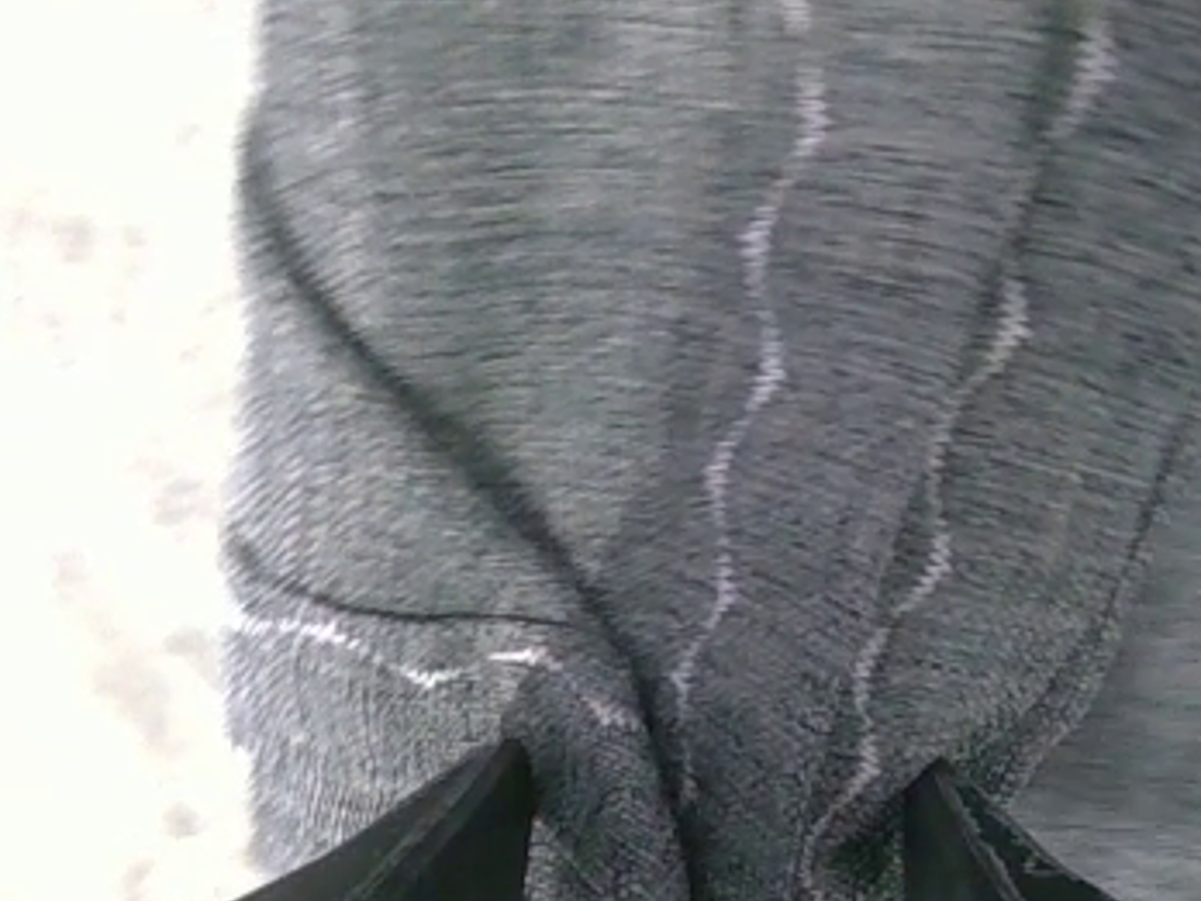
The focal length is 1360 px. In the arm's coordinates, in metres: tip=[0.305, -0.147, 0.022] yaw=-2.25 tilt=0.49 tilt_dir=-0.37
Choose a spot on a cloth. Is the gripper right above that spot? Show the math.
Cloth: pixel (1171, 305)
Going straight down, the gripper lands at: (711, 776)
Error right in the picture ≈ 0.044 m
Error up in the picture ≈ 0.052 m
Picture right, in the arm's axes = (cos(yaw), sin(yaw)) = (cos(-2.25), sin(-2.25)) = (-0.628, -0.778)
Picture up, in the arm's axes = (-sin(yaw), cos(yaw)) = (0.778, -0.628)
Move = error right × picture right + error up × picture up = 0.044 × (-0.628, -0.778) + 0.052 × (0.778, -0.628) = (0.013, -0.067) m
Goal = tip + move = (0.305, -0.147) + (0.013, -0.067) = (0.318, -0.214) m
Length of the move = √(0.013² + (-0.067)²) = 0.068 m
Lined up (within 0.02 m)? 0.068 ≥ 0.02, so no
